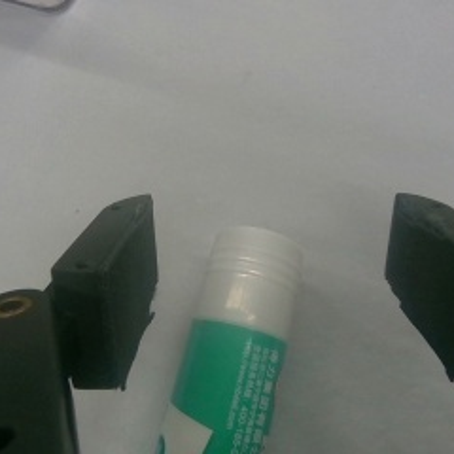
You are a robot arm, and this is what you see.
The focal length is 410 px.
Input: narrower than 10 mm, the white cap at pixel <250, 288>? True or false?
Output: False.
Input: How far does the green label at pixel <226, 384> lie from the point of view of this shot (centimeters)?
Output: Somewhere near 9.3 cm.
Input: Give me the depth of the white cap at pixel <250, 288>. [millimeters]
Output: The depth is 102 mm.
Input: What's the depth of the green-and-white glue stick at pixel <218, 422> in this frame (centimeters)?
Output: Maybe 9.0 cm.
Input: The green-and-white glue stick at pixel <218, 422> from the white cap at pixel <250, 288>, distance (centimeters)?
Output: roughly 3.1 cm
